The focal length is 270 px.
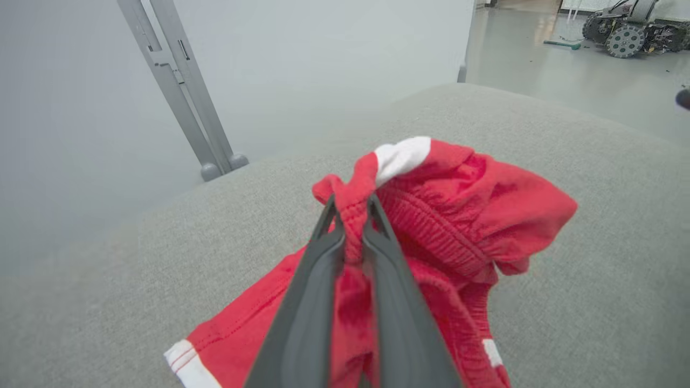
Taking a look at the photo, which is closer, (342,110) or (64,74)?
(64,74)

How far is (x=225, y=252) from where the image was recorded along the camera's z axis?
24.7 cm

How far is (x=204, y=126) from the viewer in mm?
588

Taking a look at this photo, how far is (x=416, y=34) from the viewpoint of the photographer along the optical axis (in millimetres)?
832

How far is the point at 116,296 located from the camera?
22.0 centimetres

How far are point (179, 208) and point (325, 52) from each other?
1.758 feet

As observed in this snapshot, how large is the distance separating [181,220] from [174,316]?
0.122m

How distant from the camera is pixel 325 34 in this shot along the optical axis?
64.9 centimetres

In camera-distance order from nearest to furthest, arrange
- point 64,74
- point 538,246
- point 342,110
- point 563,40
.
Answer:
point 538,246
point 64,74
point 342,110
point 563,40

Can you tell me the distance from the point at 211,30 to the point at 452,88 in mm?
501

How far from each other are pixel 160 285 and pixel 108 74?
445 mm

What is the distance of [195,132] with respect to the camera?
58.5cm

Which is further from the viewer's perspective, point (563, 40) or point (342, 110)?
point (563, 40)

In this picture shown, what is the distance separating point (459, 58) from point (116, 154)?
1.122 metres

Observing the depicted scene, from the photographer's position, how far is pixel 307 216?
0.898 feet

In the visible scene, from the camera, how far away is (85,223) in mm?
527

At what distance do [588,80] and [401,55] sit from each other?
1.590 meters

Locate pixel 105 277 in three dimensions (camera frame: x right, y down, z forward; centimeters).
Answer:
(-22.7, 8.8, 23.9)

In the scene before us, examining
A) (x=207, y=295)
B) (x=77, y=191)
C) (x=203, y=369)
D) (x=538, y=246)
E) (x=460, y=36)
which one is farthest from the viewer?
(x=460, y=36)

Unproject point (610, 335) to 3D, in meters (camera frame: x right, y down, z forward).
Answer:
(0.189, 0.107, 0.176)

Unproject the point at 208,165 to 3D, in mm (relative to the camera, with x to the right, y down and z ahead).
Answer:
(-329, -48, 635)

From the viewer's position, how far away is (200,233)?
27.1cm
